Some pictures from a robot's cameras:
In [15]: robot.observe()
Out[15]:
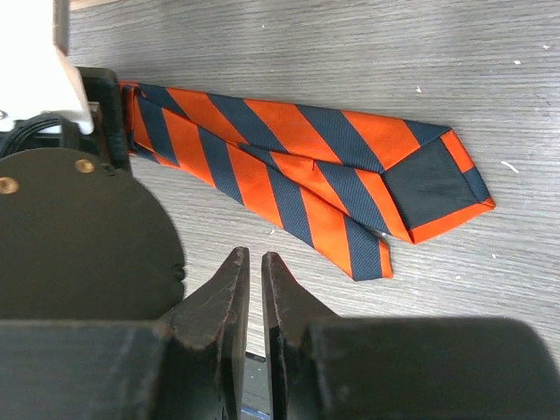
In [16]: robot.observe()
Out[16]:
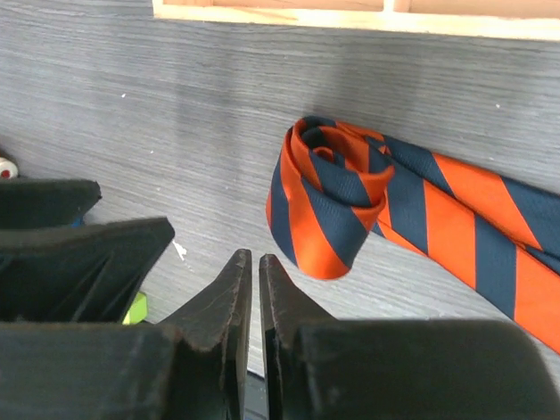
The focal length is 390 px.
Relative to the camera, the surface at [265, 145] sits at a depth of 247 millimetres.
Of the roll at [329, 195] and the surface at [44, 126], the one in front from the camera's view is the roll at [329, 195].
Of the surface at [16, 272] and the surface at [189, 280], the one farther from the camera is the surface at [189, 280].
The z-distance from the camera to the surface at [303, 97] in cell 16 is 226 millimetres.
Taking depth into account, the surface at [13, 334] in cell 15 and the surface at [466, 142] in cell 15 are 219 millimetres apart.
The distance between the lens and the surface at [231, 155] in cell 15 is 257 millimetres.
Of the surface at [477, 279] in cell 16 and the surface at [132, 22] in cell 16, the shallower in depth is the surface at [477, 279] in cell 16.
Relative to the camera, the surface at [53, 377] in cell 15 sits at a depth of 30 millimetres.
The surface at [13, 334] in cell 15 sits 32 millimetres from the camera.
